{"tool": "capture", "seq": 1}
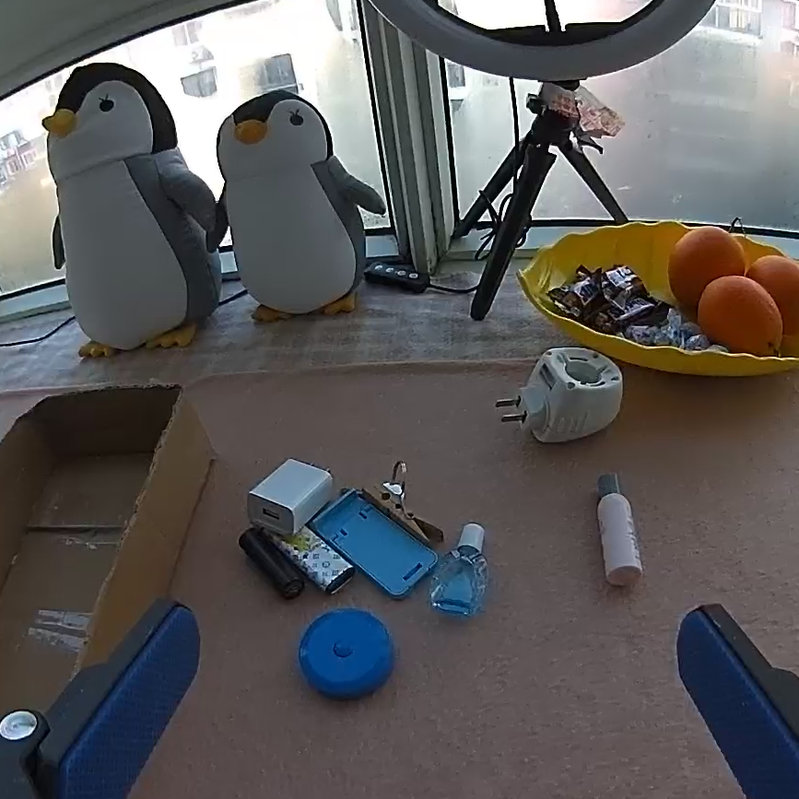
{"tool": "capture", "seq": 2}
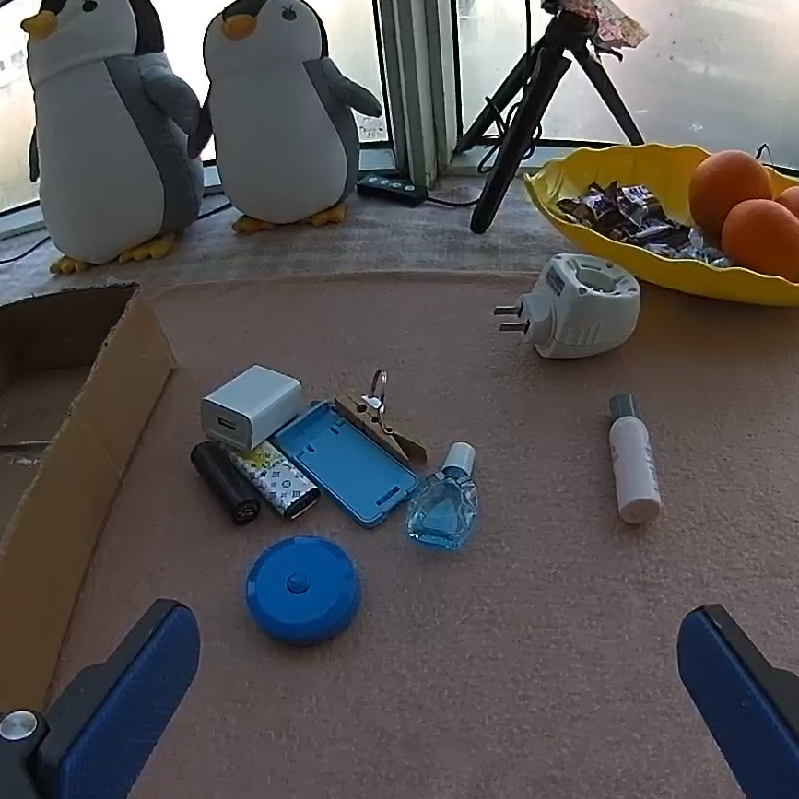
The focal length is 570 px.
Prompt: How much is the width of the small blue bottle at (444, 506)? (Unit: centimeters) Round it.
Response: 3 cm

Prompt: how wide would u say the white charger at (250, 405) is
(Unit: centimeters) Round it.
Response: 5 cm

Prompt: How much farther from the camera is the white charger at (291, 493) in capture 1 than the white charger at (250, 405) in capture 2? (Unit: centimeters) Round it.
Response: 5 cm

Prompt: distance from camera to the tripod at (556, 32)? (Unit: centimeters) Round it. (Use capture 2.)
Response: 34 cm

